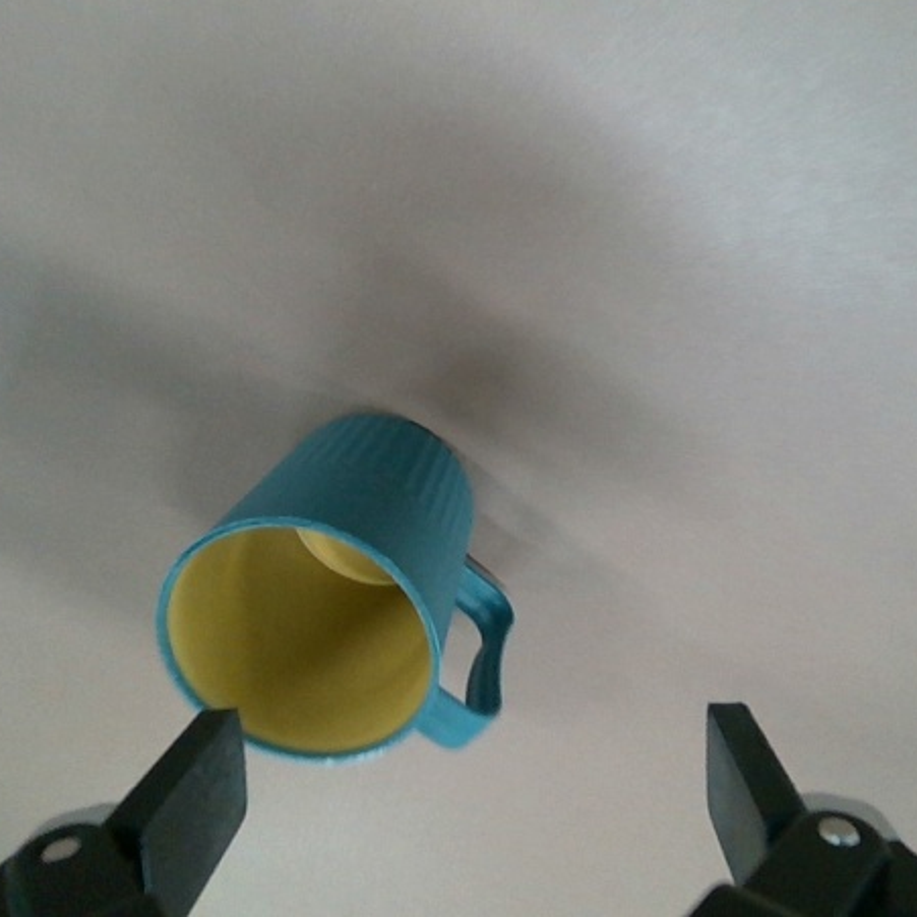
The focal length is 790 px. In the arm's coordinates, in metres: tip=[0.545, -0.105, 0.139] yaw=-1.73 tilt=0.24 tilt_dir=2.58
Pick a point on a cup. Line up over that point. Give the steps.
Cup: at (303, 617)
Where the gripper would land: (530, 467)
Gap right in the picture ≈ -0.080 m
Gap up in the picture ≈ -0.046 m
Picture right, in the arm's axes = (cos(yaw), sin(yaw)) = (cos(-1.73), sin(-1.73)) = (-0.159, -0.987)
Picture up, in the arm's axes = (-sin(yaw), cos(yaw)) = (0.987, -0.159)
Move = gap right × picture right + gap up × picture up = -0.080 × (-0.159, -0.987) + (-0.046) × (0.987, -0.159) = (-0.033, 0.086) m
Goal = tip + move = (0.545, -0.105) + (-0.033, 0.086) = (0.512, -0.019) m
Length of the move = √((-0.033)² + 0.086²) = 0.092 m
Lined up already (within 0.02 m)? 0.092 ≥ 0.02, so no
